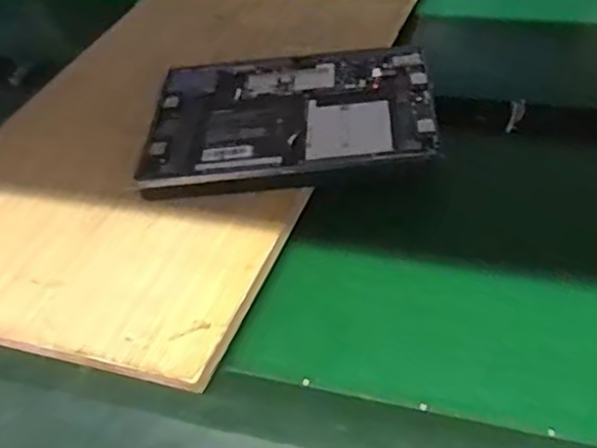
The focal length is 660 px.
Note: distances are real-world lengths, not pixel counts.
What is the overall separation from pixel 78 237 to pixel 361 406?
0.284 metres

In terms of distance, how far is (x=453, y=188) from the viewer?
58.3 centimetres

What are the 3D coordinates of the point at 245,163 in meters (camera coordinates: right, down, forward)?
(-0.041, -0.051, 0.572)

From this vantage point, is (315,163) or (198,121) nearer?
(315,163)

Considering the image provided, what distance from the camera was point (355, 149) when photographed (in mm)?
547

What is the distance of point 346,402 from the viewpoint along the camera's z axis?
0.442m

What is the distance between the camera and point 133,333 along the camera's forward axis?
50.2 cm

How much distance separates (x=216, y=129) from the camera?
59.3cm

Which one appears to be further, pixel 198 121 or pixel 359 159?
pixel 198 121

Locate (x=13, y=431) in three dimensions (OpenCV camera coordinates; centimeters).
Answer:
(-18.6, 13.9, 48.0)

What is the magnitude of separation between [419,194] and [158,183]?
8.72 inches

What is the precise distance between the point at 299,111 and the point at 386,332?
0.225 m

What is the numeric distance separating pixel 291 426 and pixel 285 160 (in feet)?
0.729

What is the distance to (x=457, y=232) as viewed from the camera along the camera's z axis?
0.588 meters

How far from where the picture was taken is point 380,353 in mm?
466

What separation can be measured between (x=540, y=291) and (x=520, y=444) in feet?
0.456

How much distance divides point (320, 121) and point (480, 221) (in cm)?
17.2

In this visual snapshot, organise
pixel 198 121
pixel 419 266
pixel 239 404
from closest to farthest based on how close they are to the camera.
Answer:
pixel 239 404 → pixel 419 266 → pixel 198 121

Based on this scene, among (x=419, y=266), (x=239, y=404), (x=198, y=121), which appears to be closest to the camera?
(x=239, y=404)

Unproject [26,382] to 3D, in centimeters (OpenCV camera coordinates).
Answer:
(-18.6, 11.1, 50.0)

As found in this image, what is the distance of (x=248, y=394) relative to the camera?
0.460m

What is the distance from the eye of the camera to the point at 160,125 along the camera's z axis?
61.2cm
